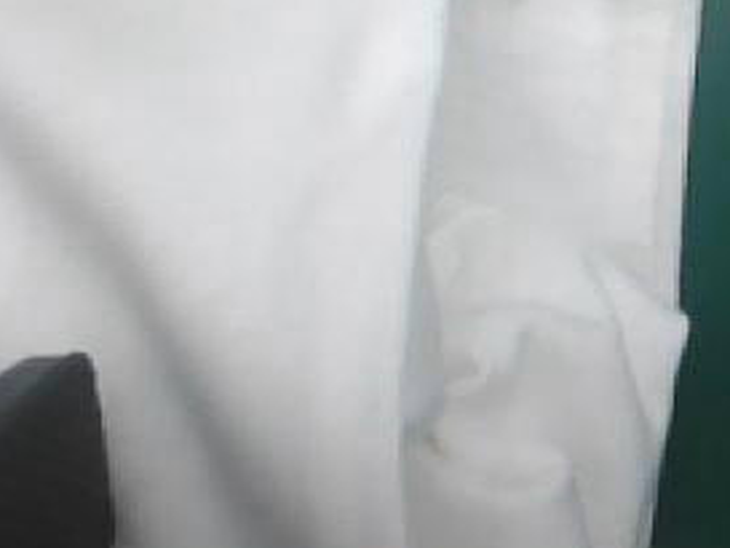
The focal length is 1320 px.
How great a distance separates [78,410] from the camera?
0.121 meters

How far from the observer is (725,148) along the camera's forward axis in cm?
16.2

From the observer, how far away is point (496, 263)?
162 millimetres

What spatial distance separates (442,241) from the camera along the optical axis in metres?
0.163

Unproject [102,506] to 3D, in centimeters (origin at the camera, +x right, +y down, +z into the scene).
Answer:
(-2.3, 2.1, 12.9)

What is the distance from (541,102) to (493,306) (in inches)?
1.05

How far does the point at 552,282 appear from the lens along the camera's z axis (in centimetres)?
16.1

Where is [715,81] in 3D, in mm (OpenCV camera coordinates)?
(44, -24, 162)

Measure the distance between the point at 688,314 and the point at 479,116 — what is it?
36 mm

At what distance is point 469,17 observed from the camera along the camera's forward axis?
0.165 meters

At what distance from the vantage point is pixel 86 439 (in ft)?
0.405

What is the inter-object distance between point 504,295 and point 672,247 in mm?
22

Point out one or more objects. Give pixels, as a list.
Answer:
- cover [263, 108]
- T-shirt [78, 1]

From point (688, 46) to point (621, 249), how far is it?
2.7cm

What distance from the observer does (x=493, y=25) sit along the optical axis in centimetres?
16.5
